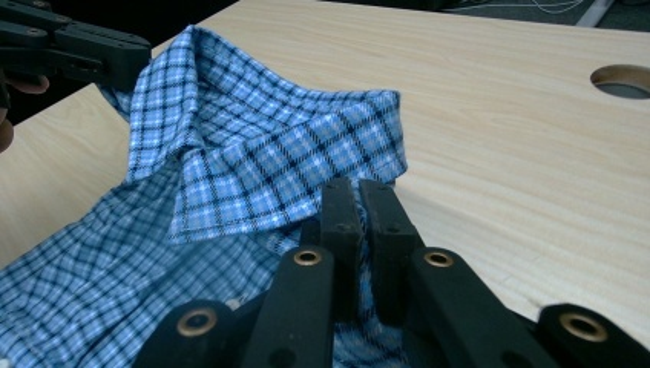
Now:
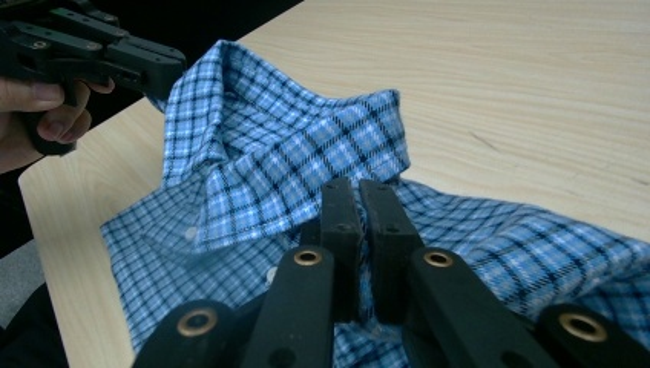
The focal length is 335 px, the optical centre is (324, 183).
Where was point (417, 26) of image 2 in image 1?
[333, 58]
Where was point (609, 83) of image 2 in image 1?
[517, 158]
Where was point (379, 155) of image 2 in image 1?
moved
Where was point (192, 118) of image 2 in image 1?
moved
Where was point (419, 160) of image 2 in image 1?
hidden
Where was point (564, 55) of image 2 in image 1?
[477, 115]
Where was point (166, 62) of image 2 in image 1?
moved
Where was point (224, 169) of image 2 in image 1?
moved
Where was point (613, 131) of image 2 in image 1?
[517, 227]
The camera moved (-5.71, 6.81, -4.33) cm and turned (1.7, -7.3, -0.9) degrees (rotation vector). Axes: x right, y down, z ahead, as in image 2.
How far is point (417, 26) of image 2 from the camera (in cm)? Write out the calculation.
Same point in image 1: (333, 58)
Lens distortion: small
Corrected for the turn = (333, 58) rotated by (-1.7, 7.3, 0.9) degrees = (378, 68)
Parallax in y = 68 - 26 = 42 px
Pixels from centre = 68 - 183 = -115 px
Depth = (focal length × move down - pixels from centre × move ahead) / parallax = (335 × 6.81 - (-115) × (-4.33)) / 42 = (2281.35 - 497.95) / 42 = 1783.4 / 42 = 42.5 cm
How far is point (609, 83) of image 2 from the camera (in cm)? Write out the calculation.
Same point in image 1: (517, 158)
Lens distortion: small
Corrected for the turn = (517, 158) rotated by (-1.7, 7.3, 0.9) degrees = (579, 170)
Parallax in y = 170 - 83 = 87 px
Pixels from centre = 170 - 183 = -13 px
Depth = (focal length × move down - pixels from centre × move ahead) / parallax = (335 × 6.81 - (-13) × (-4.33)) / 87 = (2281.35 - 56.29) / 87 = 2225.06 / 87 = 25.6 cm
